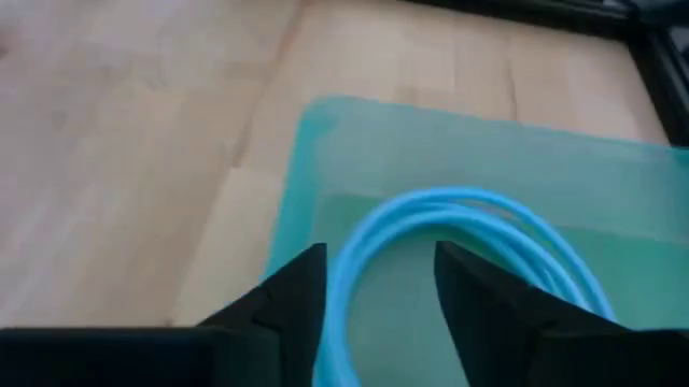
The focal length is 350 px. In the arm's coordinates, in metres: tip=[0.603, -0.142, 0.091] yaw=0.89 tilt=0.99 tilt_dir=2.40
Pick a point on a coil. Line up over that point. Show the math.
Coil: pixel (452, 225)
Going straight down, the gripper lands at: (352, 321)
Offset right in the picture: about 0.054 m
Offset up in the picture: about 0.050 m
Picture right, in the arm's axes = (cos(yaw), sin(yaw)) = (cos(0.89), sin(0.89)) = (0.629, 0.777)
Picture up, in the arm's axes = (-sin(yaw), cos(yaw)) = (-0.777, 0.629)
Move = offset right * picture right + offset up * picture up = 0.054 * (0.629, 0.777) + 0.050 * (-0.777, 0.629) = (-0.005, 0.073) m
New position = tip + move = (0.603, -0.142) + (-0.005, 0.073) = (0.598, -0.069) m
Distance to move = sqrt((-0.005)^2 + 0.073^2) = 0.073 m
Lined up already (within 0.02 m)? 0.073 >= 0.02, so no
